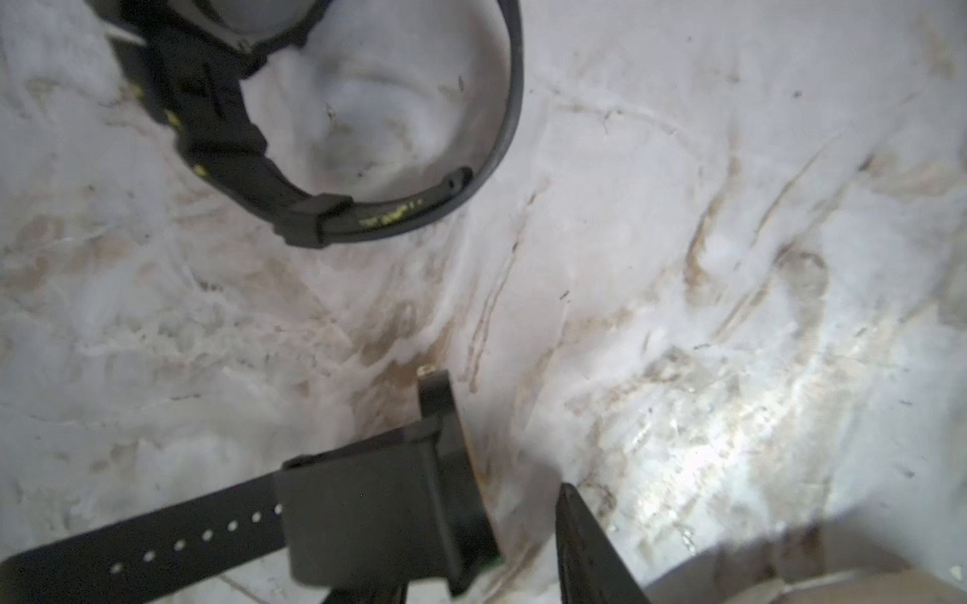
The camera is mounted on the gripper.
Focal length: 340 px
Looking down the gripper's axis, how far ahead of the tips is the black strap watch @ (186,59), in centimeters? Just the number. 2.5
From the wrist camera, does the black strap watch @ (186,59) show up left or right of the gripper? left
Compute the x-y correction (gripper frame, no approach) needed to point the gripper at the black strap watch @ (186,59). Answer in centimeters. 6.2 left and 10.1 up
